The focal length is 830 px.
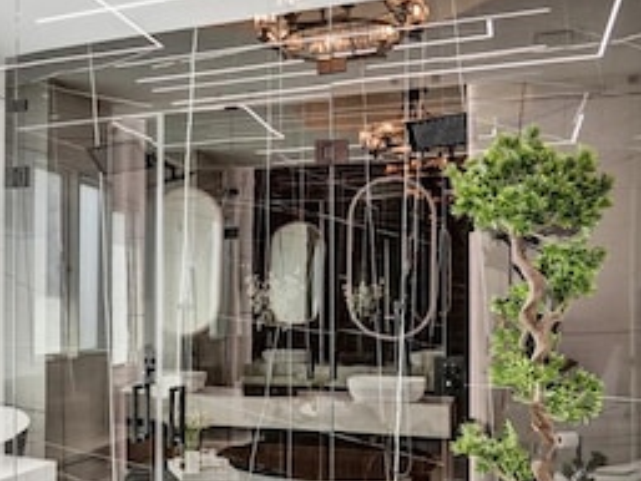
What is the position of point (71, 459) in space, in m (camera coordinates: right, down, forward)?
(-1.11, 0.98, 3.55)

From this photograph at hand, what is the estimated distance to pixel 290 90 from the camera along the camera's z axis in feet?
11.0

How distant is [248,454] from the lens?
11.1 feet

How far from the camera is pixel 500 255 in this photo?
3203 millimetres

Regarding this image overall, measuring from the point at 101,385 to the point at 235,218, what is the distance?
0.96 meters

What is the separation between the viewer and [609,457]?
3.10m

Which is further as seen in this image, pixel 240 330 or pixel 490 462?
pixel 240 330

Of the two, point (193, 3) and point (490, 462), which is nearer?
point (490, 462)

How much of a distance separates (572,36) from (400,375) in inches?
52.2

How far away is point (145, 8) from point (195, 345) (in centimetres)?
146

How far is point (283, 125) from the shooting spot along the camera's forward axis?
3.36m

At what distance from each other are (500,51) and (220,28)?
108 cm

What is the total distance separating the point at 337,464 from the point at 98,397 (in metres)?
1.08

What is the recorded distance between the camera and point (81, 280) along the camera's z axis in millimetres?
3566

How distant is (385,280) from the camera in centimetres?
324

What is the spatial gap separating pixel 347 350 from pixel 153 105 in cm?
130

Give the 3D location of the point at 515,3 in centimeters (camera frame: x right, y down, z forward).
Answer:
(65, -83, 320)

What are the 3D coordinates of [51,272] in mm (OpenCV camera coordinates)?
(-1211, 144, 3609)

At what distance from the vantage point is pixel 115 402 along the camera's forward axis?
351cm

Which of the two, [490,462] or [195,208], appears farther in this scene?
[195,208]

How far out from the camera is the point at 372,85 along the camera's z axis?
10.8 ft
